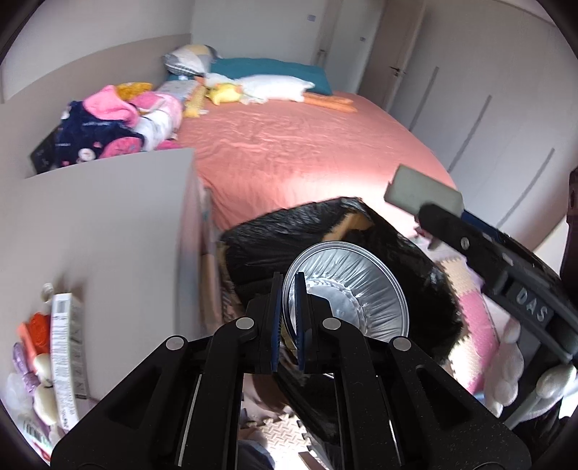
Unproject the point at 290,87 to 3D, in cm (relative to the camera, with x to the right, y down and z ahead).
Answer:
(-0.1, -100.4, 133.3)

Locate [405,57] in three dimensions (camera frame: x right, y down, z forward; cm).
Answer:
(131.8, -198.4, 171.0)

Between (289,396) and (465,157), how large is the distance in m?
2.273

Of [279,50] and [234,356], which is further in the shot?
[279,50]

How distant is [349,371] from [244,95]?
155.3 centimetres

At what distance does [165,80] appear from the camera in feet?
4.126

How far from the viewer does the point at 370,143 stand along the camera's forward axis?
1.178m

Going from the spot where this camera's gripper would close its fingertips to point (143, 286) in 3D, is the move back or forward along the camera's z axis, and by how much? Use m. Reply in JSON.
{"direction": "forward", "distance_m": 0.058}

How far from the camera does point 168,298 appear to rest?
0.189 m

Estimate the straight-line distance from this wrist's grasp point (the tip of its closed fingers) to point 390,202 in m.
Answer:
0.087

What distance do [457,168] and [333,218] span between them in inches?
78.45

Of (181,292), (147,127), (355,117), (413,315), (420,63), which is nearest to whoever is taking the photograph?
(181,292)

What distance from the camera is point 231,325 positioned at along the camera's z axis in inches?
2.95

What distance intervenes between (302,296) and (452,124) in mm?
2432

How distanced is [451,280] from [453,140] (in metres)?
1.366

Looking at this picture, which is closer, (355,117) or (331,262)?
(331,262)

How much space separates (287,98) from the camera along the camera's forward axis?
4.542 feet

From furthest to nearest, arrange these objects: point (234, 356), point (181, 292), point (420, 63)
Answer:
point (420, 63)
point (181, 292)
point (234, 356)

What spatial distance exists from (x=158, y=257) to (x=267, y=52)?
117.48 inches

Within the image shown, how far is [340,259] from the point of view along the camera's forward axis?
0.140 meters

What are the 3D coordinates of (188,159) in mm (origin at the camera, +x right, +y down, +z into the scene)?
(-171, -119, 330)

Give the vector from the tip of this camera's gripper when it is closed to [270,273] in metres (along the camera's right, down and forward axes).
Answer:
(-0.047, 0.064, 0.376)

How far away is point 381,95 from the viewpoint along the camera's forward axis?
232.0 centimetres

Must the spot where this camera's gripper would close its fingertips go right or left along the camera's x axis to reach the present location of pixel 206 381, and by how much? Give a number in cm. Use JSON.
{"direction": "left", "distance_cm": 2.3}

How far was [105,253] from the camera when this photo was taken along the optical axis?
19.6 cm

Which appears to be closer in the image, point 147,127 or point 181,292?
point 181,292

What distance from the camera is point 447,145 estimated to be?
67.48 inches
